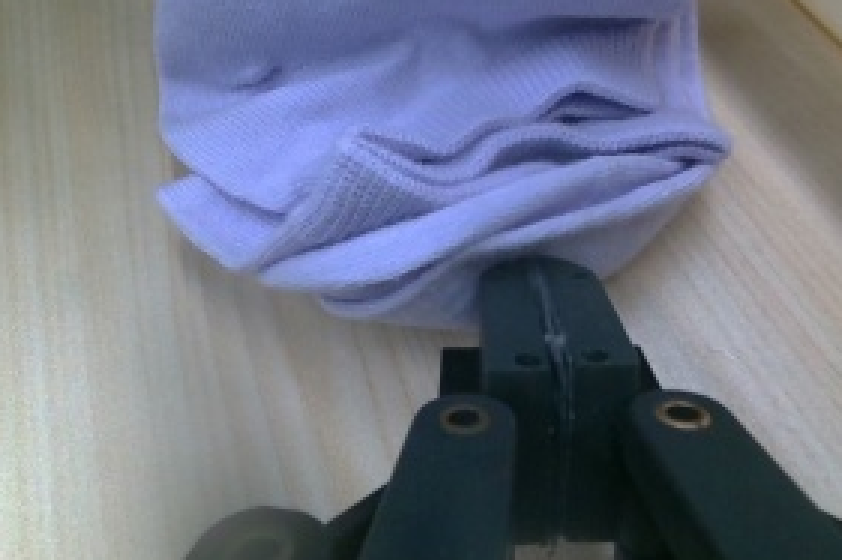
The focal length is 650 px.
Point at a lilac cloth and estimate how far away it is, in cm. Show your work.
Location: (435, 118)
Edge pixels: (163, 121), (711, 121)
Span in pixels = 711 - 163 = 548 px
Real span ≈ 8.6 cm
Depth = focal length * real span / span in pixels = 650 * 8.6 / 548 = 10.2 cm
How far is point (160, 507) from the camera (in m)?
0.108
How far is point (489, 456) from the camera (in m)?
0.059
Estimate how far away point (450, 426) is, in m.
0.064
